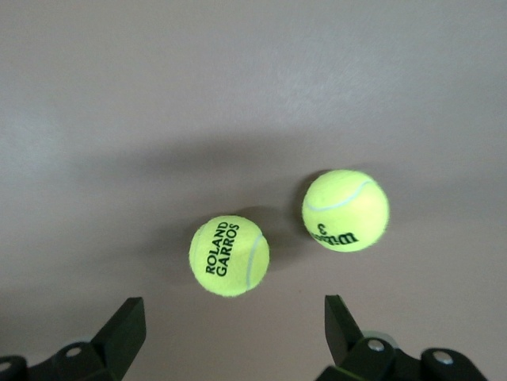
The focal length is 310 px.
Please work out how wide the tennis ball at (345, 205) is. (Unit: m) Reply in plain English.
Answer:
Edge to edge, the tennis ball at (345, 205) spans 0.065 m.
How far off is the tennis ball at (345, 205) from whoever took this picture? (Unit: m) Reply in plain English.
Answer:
The camera sees the tennis ball at (345, 205) at a depth of 0.225 m.
